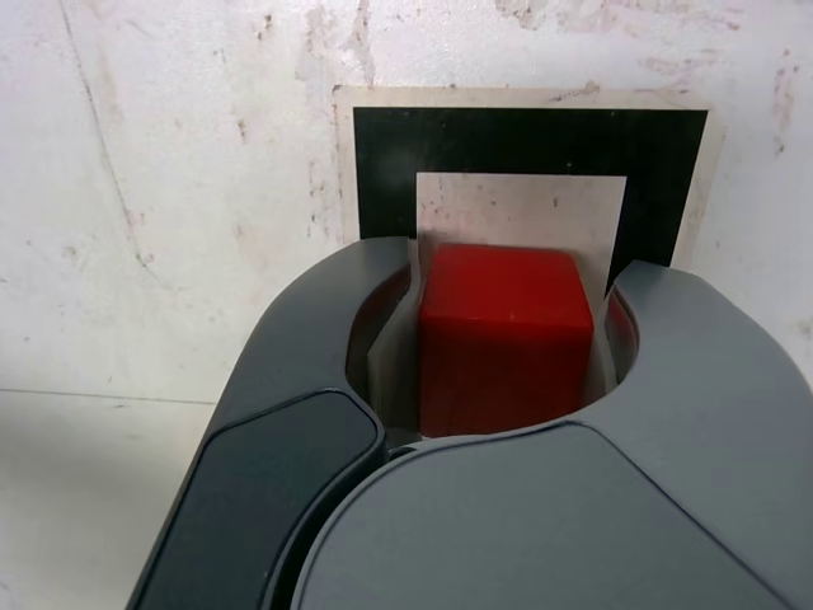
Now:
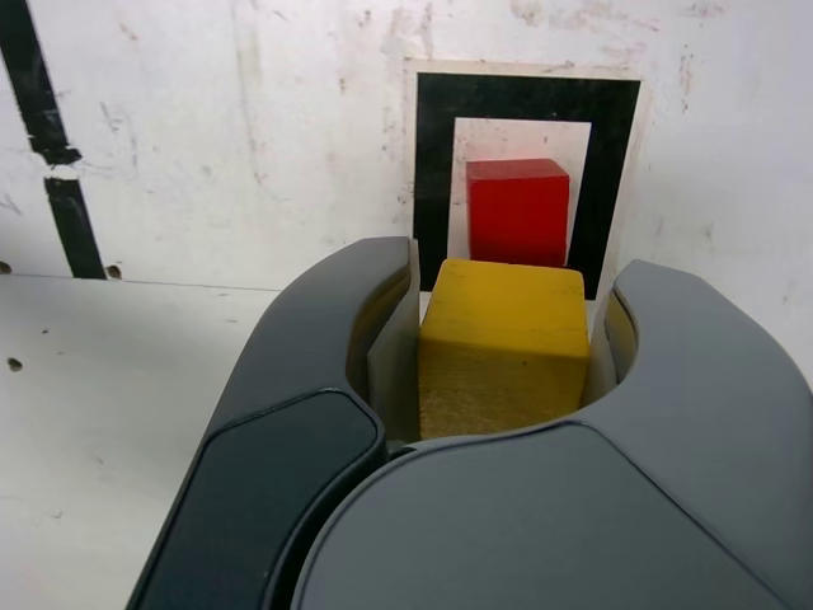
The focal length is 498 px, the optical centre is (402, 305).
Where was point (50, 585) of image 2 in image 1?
out of view
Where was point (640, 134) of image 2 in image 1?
[705, 191]
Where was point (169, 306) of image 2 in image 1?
[54, 419]
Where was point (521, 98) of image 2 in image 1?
[516, 142]
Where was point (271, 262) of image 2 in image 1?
[176, 368]
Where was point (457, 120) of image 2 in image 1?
[420, 176]
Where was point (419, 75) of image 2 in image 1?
[357, 112]
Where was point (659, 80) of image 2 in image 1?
[739, 109]
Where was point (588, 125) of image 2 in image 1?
[622, 180]
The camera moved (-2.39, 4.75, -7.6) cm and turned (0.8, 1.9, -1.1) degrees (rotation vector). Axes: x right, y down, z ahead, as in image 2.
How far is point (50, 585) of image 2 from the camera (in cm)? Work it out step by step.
Match in image 1: out of view, so can't triangulate
Depth by eye ≈ 39.7 cm
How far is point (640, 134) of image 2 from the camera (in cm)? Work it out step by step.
Match in image 1: (705, 191)
Lens distortion: small
Without the rotation = (705, 191) rotated by (-0.8, -1.9, 1.1) degrees = (684, 206)
Parallax in y = 206 - 134 = 72 px
Pixels from centre = 206 - 305 = -99 px
Depth = (focal length * move down - pixels from centre * move ahead) / parallax = (498 * 4.75 - (-99) * (-7.6)) / 72 = (2365.5 - 752.4) / 72 = 1613.1 / 72 = 22.4 cm
